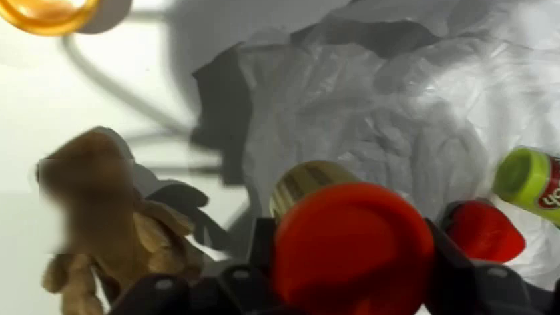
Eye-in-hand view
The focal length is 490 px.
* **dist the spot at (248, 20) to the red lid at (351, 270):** 18.5 centimetres
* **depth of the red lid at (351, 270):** 14.8 centimetres
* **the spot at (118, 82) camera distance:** 28.4 centimetres
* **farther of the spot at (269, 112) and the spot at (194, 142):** the spot at (194, 142)
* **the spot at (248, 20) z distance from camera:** 28.8 centimetres
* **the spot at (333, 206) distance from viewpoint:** 14.6 centimetres
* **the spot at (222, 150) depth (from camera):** 30.8 centimetres
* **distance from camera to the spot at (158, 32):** 28.0 centimetres
